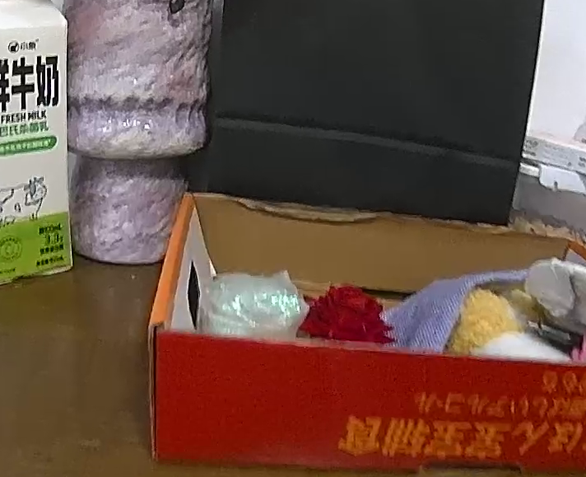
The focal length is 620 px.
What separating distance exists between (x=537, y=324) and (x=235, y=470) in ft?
0.624

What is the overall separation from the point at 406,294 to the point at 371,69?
0.183m

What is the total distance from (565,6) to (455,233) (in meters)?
0.299

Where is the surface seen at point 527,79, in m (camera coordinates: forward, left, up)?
(0.459, -0.188, 0.132)

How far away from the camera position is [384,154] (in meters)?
0.482

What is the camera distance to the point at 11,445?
0.262 metres

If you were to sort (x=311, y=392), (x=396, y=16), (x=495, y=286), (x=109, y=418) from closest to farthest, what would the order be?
(x=311, y=392), (x=109, y=418), (x=495, y=286), (x=396, y=16)

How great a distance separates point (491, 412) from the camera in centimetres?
27.0

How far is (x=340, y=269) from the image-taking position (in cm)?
48.2

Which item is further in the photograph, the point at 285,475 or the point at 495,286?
the point at 495,286

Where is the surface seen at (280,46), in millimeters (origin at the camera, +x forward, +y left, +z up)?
(457, 8, 148)

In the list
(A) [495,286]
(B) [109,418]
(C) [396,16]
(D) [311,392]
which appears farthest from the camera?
(C) [396,16]

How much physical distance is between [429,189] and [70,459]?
13.61 inches

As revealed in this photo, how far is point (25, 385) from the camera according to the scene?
313 millimetres

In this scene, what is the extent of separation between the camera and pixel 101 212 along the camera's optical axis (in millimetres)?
482

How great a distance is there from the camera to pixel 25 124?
413mm

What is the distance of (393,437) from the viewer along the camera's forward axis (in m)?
0.270

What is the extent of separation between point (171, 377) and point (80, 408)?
8.4cm

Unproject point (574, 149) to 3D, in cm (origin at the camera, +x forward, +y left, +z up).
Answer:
(49.2, -24.4, 8.4)

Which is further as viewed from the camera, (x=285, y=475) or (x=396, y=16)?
(x=396, y=16)

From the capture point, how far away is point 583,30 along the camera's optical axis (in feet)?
1.873

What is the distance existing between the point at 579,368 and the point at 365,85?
0.923ft
